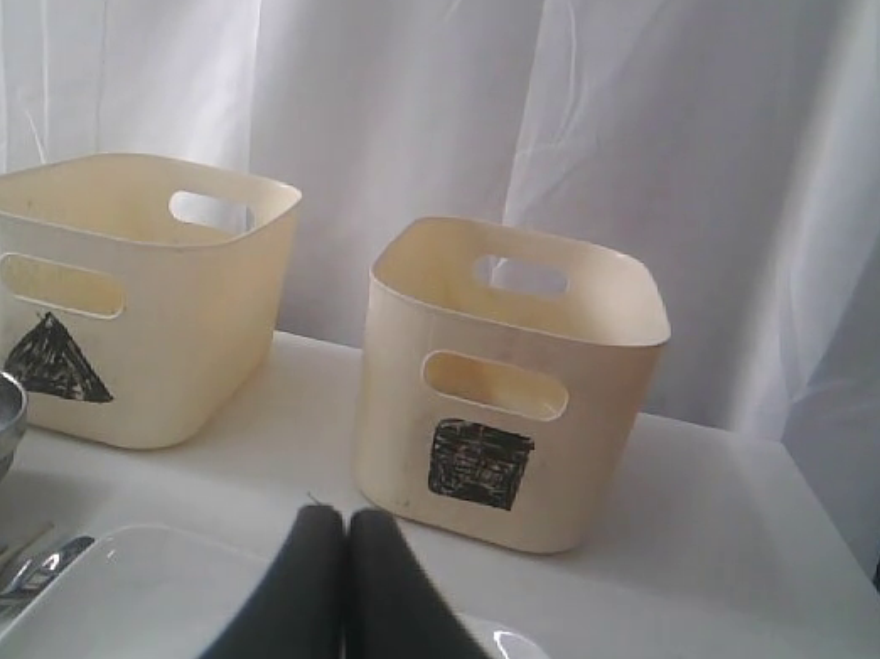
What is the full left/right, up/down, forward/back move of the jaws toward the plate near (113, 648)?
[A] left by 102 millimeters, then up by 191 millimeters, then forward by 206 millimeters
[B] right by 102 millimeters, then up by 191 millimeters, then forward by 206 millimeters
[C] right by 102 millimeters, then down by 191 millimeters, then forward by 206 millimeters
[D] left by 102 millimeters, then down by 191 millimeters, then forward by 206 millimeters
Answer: D
